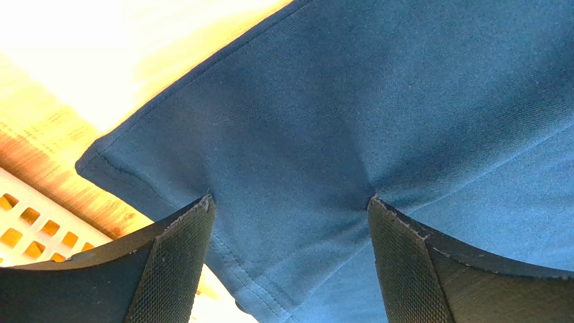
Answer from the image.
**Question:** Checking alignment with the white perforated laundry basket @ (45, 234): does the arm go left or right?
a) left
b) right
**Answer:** a)

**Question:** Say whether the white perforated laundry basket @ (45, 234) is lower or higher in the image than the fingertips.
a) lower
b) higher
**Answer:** a)

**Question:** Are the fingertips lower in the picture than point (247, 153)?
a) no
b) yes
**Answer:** b)

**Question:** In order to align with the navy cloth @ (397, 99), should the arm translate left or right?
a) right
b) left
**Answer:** a)

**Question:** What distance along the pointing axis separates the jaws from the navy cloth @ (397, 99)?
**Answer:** 12 mm

